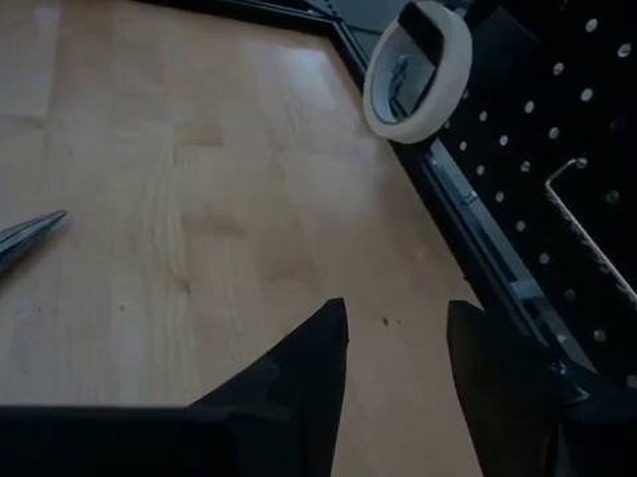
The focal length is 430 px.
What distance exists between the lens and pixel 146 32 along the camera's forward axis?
1.503 feet

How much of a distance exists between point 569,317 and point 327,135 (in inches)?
10.51

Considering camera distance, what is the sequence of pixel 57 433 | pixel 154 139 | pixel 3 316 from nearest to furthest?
1. pixel 57 433
2. pixel 3 316
3. pixel 154 139

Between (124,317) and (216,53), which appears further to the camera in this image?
(216,53)

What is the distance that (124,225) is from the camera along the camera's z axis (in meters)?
0.290

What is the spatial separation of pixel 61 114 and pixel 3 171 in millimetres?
71

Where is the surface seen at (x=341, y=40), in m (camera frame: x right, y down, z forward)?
(0.031, -0.256, 0.555)

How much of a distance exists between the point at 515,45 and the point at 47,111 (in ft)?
1.175

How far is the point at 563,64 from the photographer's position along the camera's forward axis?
0.943 ft

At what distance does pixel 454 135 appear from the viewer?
1.255 ft

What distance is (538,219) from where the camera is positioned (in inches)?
12.03

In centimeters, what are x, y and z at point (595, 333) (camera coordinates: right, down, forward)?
(18.1, 6.2, 26.6)

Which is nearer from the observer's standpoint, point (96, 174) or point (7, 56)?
point (96, 174)

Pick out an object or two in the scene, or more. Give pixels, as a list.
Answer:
- tape roll (417, 73)

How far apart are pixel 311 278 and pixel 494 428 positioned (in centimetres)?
22.9

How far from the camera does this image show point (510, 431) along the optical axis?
68 millimetres

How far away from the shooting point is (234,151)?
0.369 meters

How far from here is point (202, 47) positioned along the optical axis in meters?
0.470
